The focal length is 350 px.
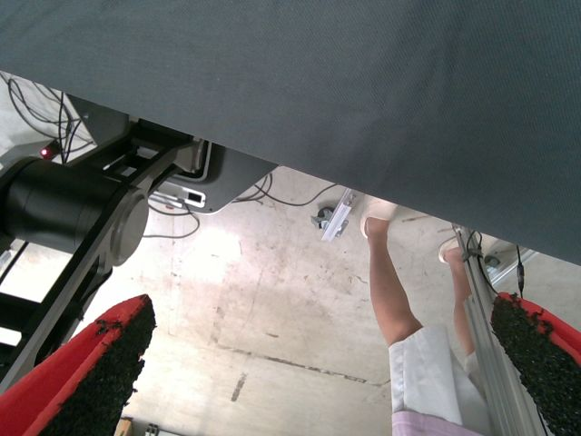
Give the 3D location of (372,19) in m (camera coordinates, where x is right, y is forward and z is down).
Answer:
(0.038, 0.159, -0.094)

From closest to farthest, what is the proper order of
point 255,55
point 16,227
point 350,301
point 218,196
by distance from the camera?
point 255,55 < point 16,227 < point 218,196 < point 350,301

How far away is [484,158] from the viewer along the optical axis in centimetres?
19.8

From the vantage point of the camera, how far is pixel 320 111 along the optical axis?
7.58 inches

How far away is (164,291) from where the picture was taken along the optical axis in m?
1.981

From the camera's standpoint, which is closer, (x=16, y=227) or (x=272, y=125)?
(x=272, y=125)

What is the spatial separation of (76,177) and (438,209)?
1.607 ft

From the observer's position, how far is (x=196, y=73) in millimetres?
186

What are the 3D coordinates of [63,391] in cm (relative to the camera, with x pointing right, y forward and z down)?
(-4.1, 6.2, 3.0)

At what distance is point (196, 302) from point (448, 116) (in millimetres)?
2001

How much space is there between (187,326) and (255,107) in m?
2.224

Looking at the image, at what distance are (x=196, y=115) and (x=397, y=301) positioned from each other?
3.036 ft

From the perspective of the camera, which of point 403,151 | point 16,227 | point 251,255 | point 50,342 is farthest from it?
point 251,255

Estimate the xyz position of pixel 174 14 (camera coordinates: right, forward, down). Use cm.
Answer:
(-5.6, 16.8, -10.2)

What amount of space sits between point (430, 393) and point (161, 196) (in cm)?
87.5

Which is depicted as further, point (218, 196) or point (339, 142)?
point (218, 196)

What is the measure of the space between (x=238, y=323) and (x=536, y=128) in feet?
6.822

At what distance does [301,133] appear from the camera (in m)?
0.203

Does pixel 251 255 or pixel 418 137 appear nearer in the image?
pixel 418 137

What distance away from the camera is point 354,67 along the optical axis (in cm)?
17.5

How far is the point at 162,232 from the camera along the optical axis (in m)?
1.655

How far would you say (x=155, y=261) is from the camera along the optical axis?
1811 mm

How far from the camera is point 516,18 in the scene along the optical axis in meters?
0.152
